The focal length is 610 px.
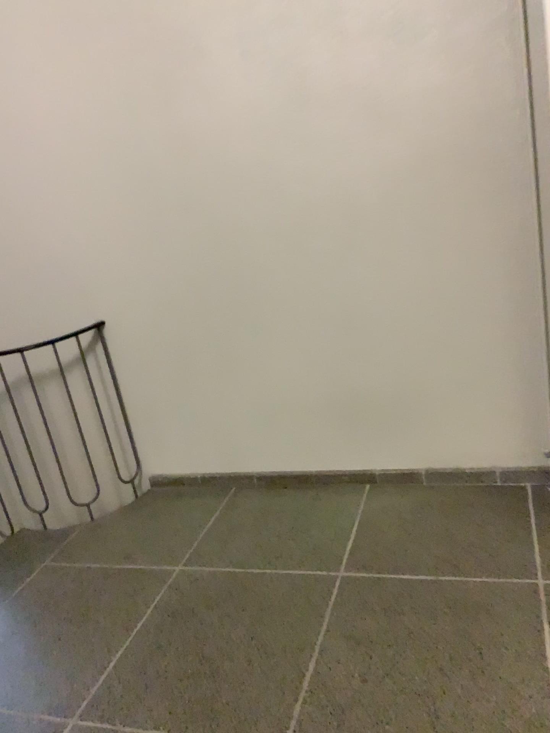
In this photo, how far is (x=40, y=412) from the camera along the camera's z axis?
299 cm

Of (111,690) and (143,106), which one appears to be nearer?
(111,690)

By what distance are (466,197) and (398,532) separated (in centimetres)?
131

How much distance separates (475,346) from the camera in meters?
2.47

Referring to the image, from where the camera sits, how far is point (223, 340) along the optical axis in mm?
2838

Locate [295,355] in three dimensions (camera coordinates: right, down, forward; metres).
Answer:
(0.10, -0.02, 2.75)

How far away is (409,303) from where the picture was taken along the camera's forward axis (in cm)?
250

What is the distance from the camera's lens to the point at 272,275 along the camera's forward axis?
265cm

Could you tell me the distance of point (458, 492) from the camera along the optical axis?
8.43 ft

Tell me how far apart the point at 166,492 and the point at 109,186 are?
1521 millimetres

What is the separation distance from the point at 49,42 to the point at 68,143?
1.34ft

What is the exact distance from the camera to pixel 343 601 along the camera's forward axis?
6.88ft

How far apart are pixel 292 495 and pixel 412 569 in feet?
2.55

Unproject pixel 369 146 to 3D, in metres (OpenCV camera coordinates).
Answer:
(0.37, -0.81, 2.34)

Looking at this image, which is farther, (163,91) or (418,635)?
(163,91)

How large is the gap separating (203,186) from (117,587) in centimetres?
168

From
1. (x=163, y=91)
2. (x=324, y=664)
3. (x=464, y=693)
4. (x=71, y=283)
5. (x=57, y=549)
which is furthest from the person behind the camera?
(x=71, y=283)

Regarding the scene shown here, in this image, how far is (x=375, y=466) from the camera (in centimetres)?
280

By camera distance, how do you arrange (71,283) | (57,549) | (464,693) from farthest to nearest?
1. (71,283)
2. (57,549)
3. (464,693)

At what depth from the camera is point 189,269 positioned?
9.08 ft

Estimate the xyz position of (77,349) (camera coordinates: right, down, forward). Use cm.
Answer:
(-98, -5, 306)

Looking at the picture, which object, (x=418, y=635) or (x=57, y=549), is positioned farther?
(x=57, y=549)

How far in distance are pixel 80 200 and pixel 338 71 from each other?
1.29 m
